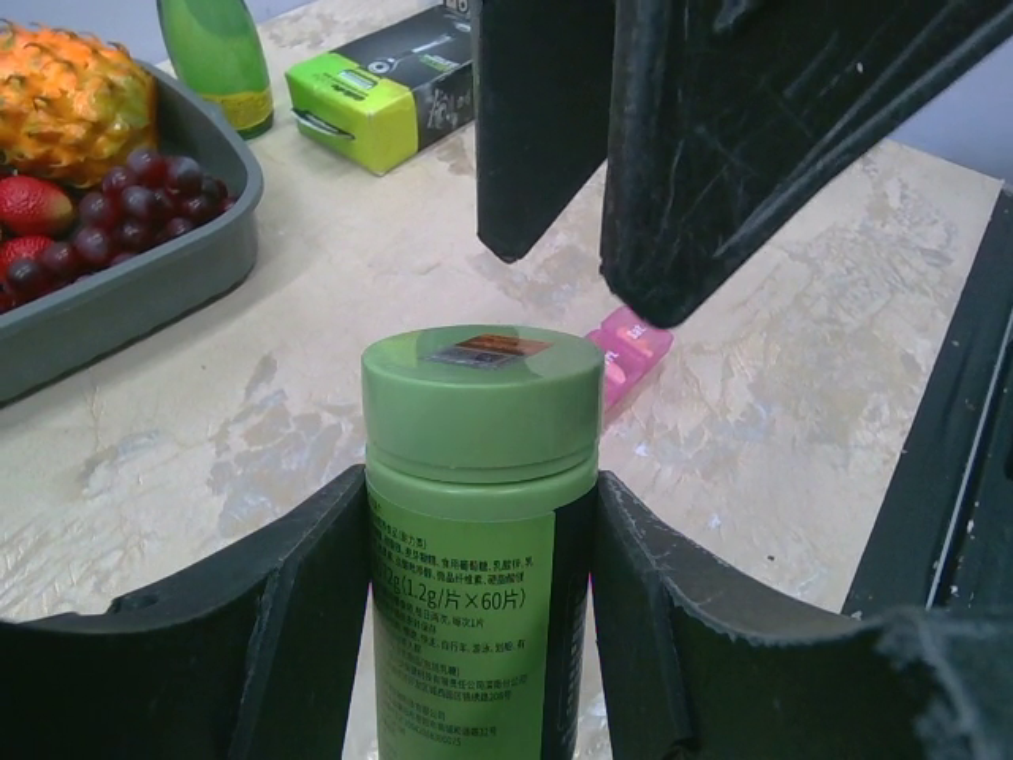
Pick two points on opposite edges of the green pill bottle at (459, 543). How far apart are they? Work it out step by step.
Physical size ≈ 4.3 cm
Edges: (372, 543), (591, 543)
Size in pixels = 591 − 372 = 219 px
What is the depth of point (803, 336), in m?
0.409
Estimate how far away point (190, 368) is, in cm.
36.4
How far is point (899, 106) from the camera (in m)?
0.074
